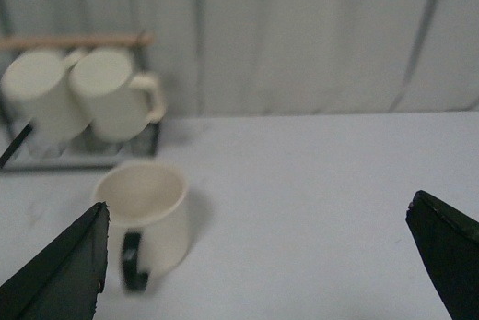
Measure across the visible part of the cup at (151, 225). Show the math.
Physical size ≈ 12.3 cm
Edges: (129, 163), (167, 271)
Apparent size = √((167 - 129)² + (271 - 163)²) = 114 px
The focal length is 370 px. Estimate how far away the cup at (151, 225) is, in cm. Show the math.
Distance = focal length × physical size / apparent size = 370 × 12.3 / 114 = 39.9 cm
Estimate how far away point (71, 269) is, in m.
0.077
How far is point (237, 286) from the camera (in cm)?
36.8
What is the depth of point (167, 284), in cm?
37.3
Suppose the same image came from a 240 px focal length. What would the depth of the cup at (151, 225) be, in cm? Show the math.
Distance = focal length × physical size / apparent size = 240 × 12.3 / 114 = 25.9 cm
